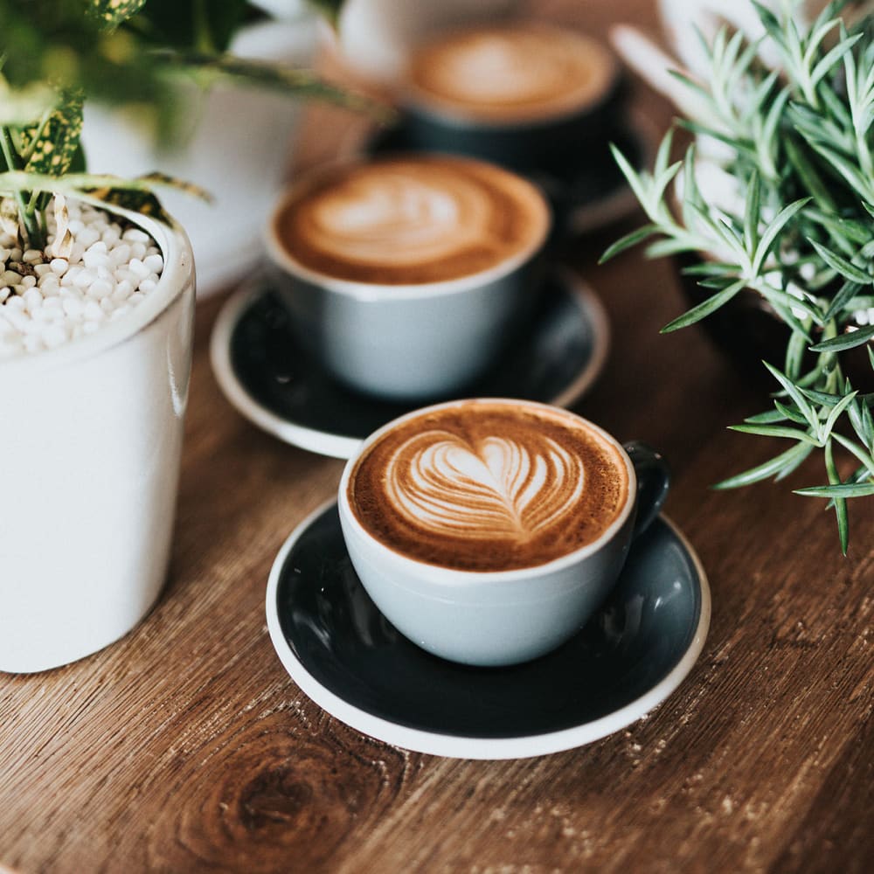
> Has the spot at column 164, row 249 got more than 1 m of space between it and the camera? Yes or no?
No.
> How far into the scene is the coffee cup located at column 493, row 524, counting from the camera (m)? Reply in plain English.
Looking through the camera, the coffee cup located at column 493, row 524 is about 0.497 m away.
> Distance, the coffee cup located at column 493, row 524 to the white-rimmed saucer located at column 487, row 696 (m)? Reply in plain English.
The coffee cup located at column 493, row 524 and the white-rimmed saucer located at column 487, row 696 are 0.057 m apart.
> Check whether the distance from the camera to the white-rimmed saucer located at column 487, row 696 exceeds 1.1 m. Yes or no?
No.
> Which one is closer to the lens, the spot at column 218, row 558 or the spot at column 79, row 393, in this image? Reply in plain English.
Measured from the camera, the closer of the spot at column 218, row 558 and the spot at column 79, row 393 is the spot at column 79, row 393.
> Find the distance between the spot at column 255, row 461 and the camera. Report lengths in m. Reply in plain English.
From the viewpoint of this photo, the spot at column 255, row 461 is 0.620 m away.
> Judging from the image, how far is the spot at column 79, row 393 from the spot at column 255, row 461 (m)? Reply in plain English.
The distance separating the spot at column 79, row 393 and the spot at column 255, row 461 is roughly 0.160 m.
